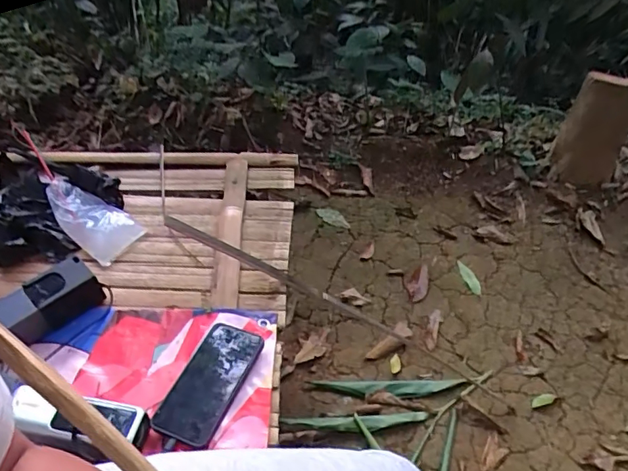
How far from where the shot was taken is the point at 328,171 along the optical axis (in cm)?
175.5

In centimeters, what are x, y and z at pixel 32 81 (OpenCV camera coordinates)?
(-99.4, -54.2, 182.3)

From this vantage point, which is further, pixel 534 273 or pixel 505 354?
pixel 534 273

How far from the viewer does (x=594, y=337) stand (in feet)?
4.183

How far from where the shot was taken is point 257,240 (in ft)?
2.792

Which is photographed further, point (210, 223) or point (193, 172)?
point (193, 172)

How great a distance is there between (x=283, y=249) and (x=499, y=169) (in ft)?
3.765

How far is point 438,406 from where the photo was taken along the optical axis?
3.711 feet

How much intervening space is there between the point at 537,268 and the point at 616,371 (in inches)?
13.21

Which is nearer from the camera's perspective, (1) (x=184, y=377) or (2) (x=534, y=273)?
(1) (x=184, y=377)

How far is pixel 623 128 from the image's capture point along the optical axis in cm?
163.1

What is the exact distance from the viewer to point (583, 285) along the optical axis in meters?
1.385

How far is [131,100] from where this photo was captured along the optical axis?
205.0 cm

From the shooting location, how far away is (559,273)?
141.9 cm

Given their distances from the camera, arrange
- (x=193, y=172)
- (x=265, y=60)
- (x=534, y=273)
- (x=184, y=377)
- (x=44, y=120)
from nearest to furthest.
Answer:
(x=184, y=377) < (x=193, y=172) < (x=534, y=273) < (x=44, y=120) < (x=265, y=60)

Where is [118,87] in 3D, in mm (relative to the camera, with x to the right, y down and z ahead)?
(-801, -608, 2119)

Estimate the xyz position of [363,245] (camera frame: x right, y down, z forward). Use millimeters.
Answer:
(145, 30, 1499)

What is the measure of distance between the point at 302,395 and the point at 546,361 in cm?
58.8

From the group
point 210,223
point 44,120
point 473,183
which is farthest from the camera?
point 44,120

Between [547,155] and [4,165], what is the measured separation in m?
1.528

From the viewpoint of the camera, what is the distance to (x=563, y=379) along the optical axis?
1.198 m

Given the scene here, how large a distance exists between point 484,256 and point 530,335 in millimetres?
283

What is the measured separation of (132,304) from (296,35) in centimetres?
236.0
